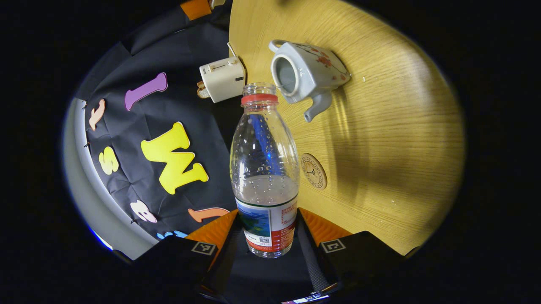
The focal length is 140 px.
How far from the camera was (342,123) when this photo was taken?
162 millimetres

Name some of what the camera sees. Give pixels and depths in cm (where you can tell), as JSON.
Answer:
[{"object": "teapot", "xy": [306, 74], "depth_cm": 8.7}, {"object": "coaster", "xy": [313, 171]}, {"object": "water bottle", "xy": [265, 169]}, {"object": "toaster", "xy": [222, 78], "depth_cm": 32.8}, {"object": "wooden table", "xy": [393, 139]}]

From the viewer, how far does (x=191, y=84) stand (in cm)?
46.2

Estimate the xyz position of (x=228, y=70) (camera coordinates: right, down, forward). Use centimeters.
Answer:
(-12.5, -29.1, 32.0)

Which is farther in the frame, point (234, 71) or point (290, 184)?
point (234, 71)

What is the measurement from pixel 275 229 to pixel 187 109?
0.598 meters

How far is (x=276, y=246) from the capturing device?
0.342 ft

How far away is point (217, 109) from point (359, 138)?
53.3 centimetres

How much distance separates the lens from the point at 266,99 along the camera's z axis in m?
0.094

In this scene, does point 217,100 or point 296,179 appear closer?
point 296,179

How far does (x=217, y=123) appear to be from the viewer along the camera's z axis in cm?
52.0

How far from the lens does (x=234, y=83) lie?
37.9 centimetres

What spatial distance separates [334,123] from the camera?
174 mm

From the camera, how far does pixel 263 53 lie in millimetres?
221

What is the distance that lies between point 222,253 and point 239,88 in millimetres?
513

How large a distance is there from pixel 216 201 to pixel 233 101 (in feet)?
1.792

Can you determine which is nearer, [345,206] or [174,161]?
[345,206]

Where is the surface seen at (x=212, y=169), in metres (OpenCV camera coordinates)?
(-0.253, 0.074, 0.560)
